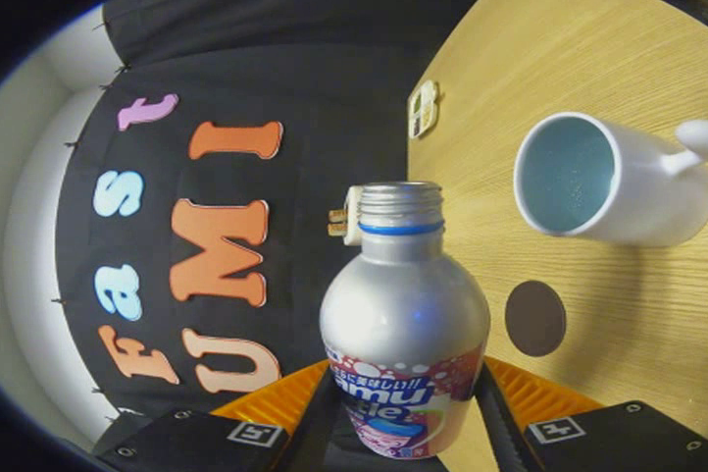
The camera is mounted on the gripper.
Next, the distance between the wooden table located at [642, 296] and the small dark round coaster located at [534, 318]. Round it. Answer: 10 centimeters.
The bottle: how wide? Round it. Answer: 6 centimeters.
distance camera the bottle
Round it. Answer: 10 centimeters.
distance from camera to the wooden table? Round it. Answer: 14 centimeters.
